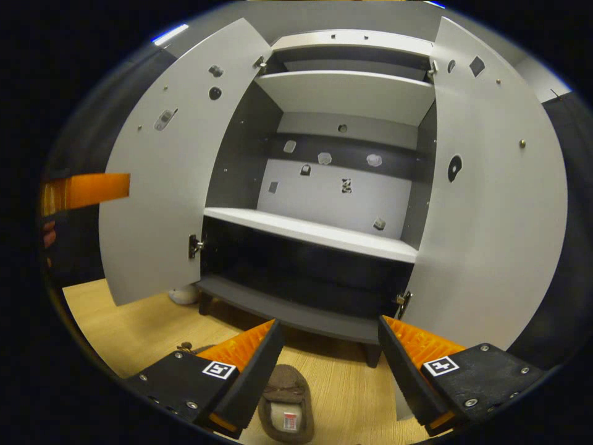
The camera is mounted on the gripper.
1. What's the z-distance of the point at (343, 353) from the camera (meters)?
0.375 meters
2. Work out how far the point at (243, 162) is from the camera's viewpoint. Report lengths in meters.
0.565 meters
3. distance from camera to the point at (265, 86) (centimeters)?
50.3 centimeters
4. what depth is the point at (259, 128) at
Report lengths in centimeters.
58.4 centimeters
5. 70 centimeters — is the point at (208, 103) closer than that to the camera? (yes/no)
yes
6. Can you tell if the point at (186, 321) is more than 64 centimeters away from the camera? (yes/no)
no
